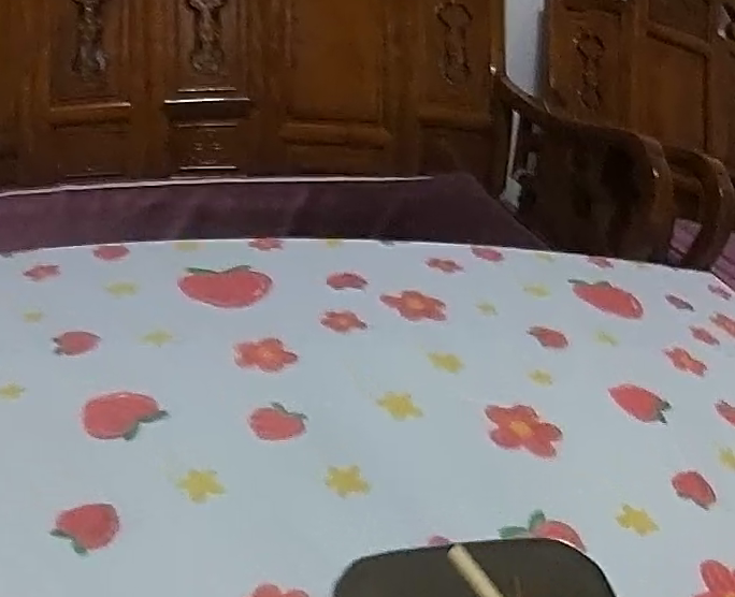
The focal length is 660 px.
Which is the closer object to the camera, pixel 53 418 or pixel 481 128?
pixel 53 418

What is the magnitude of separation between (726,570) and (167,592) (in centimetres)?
32.6

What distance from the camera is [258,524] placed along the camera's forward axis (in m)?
0.321

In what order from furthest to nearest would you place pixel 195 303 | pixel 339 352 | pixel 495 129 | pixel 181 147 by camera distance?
pixel 495 129, pixel 181 147, pixel 195 303, pixel 339 352

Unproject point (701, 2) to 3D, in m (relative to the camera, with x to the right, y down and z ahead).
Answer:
(0.830, -0.773, 1.370)

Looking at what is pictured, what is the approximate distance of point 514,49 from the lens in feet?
4.508

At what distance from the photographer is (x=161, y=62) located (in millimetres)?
1171

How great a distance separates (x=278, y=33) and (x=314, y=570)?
113.1cm

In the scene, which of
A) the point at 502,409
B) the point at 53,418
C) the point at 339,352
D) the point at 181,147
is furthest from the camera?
the point at 181,147

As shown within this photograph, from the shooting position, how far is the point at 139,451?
35.8 centimetres

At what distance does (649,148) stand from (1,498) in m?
0.861

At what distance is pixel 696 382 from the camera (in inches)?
21.18

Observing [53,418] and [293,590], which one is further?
[53,418]

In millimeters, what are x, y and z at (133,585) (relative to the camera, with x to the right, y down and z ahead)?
(-109, 133, 274)

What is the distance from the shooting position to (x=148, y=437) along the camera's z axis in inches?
14.59

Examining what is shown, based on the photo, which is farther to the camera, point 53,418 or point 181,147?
point 181,147

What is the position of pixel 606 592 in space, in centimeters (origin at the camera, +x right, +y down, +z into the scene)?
(10.5, 11.6, 24.6)

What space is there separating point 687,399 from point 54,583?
48.7 cm

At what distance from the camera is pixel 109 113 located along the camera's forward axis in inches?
45.81

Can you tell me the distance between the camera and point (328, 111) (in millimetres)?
1264

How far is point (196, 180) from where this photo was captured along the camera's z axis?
3.850ft

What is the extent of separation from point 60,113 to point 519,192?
868 mm

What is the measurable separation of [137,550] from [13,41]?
1159 millimetres
